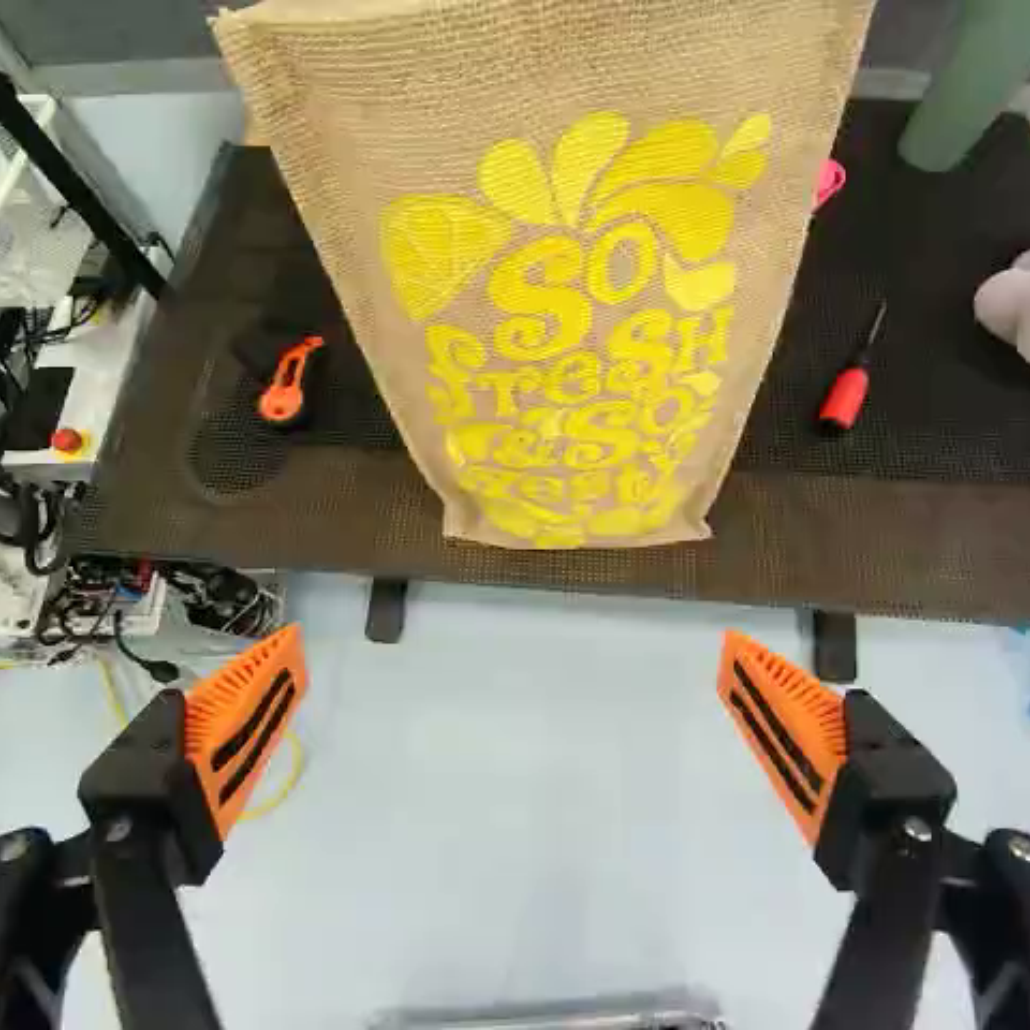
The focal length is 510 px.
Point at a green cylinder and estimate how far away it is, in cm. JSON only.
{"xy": [981, 84], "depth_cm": 48.5}
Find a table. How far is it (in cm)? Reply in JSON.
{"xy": [1007, 563], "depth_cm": 41.1}
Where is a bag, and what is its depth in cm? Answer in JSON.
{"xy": [578, 322], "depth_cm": 23.3}
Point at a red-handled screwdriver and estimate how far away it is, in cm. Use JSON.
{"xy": [846, 395], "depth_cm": 43.7}
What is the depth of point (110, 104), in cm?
70.4
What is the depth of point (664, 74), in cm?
16.5
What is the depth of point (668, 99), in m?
0.172
